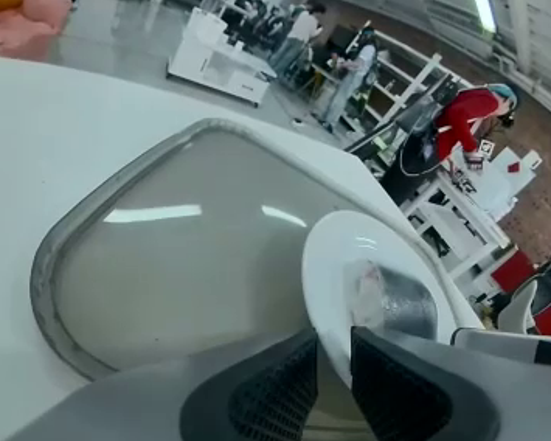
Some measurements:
The z-distance from the camera to the point at (467, 73) is 2.5 m.
Of the point at (523, 75) and the point at (224, 10), nearest the camera position is the point at (523, 75).
Straight-line distance, the point at (467, 73) to the point at (523, 75): 0.9 m.
The point at (477, 294) sits 2.1 m from the camera.
From the viewpoint of this photo, the point at (266, 87) is 2.3 m away.
